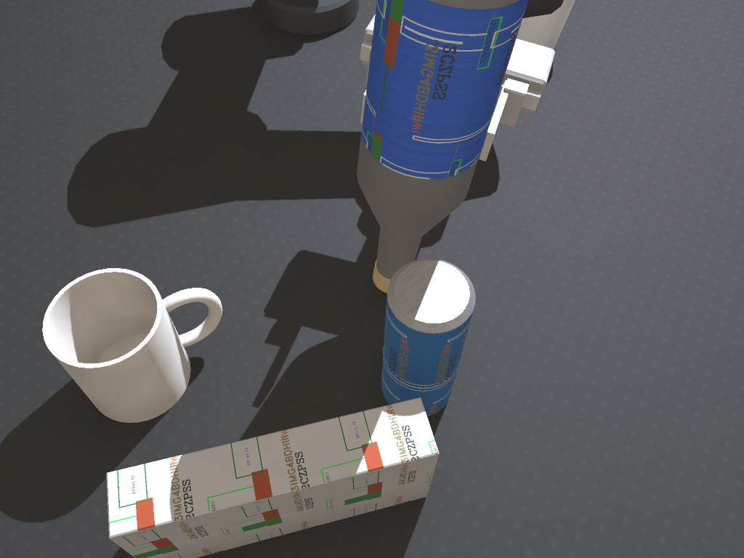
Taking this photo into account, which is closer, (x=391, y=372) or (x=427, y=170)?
(x=427, y=170)

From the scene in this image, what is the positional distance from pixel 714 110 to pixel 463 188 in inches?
16.30

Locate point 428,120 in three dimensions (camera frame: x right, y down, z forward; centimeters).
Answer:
(3.0, -8.6, 35.9)

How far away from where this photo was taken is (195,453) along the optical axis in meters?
0.384

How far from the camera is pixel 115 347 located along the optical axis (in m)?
0.516

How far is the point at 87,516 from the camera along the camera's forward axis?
1.473 feet

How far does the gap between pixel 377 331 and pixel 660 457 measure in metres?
0.227

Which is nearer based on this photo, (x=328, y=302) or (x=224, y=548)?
(x=224, y=548)

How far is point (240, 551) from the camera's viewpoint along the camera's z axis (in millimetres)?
438

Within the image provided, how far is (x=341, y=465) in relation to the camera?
0.382 meters

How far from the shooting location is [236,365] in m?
0.514

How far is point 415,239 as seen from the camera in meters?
0.471

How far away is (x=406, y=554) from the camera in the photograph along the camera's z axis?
0.439 metres

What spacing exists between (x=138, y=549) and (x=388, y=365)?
18.8 cm

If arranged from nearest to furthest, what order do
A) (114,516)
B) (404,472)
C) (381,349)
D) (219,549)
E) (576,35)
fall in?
(114,516), (404,472), (219,549), (381,349), (576,35)

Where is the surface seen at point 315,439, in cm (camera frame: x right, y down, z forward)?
(-3.3, 9.4, 39.0)

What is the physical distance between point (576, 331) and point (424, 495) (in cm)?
18.5
